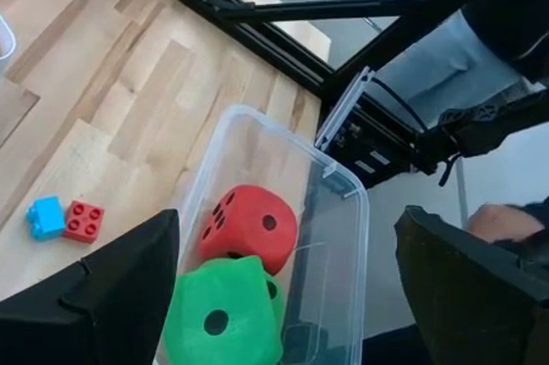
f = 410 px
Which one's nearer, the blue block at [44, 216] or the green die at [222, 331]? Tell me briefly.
I'd say the green die.
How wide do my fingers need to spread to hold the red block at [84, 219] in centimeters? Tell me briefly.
About 3.3 cm.
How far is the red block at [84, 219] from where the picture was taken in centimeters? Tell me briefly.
It's roughly 39.4 cm from the lens.
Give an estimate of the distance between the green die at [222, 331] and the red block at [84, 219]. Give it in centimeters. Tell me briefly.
My estimate is 18.6 cm.
